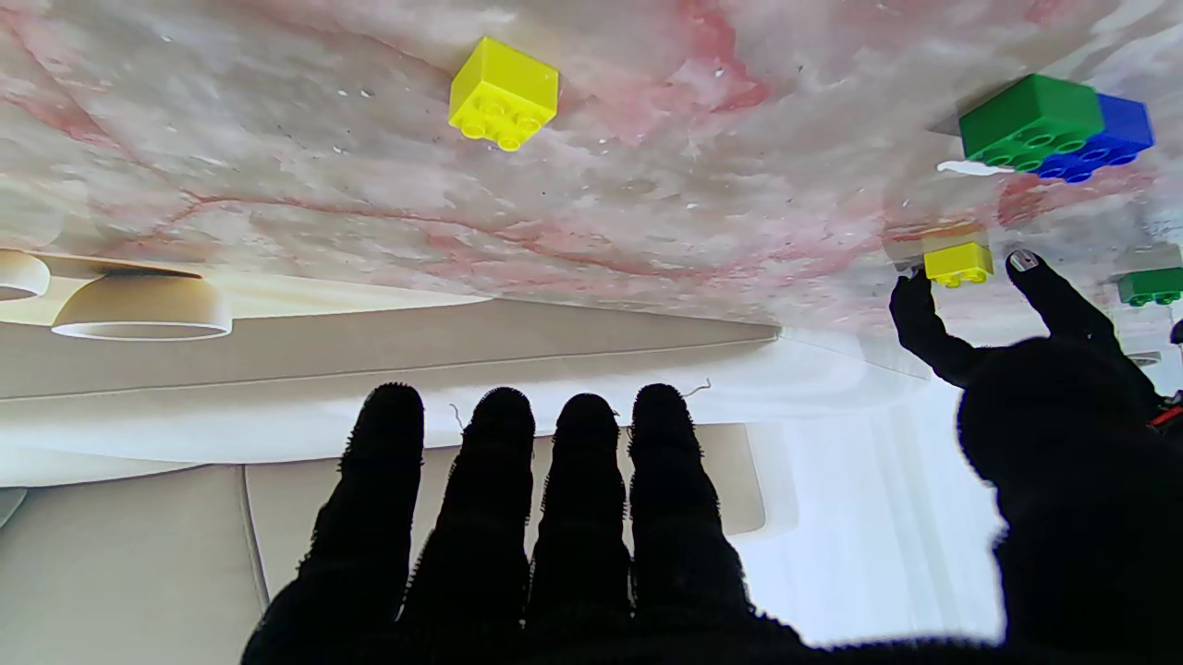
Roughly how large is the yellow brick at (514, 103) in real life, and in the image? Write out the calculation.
Physical span ≈ 4.0 cm
Edge pixels: (455, 76), (549, 120)
Span in pixels = √((549 - 455)² + (120 - 76)²) = 104 px
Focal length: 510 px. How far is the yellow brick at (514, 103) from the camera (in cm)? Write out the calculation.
Depth = focal length · physical span / span in pixels = 510 · 4.0 / 104 = 19.6 cm
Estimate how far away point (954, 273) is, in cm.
37.2
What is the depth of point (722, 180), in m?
0.28
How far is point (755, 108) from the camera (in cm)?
21.7
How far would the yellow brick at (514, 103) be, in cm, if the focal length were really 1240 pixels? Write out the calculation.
Depth = focal length · physical span / span in pixels = 1240 · 4.0 / 104 = 47.7 cm
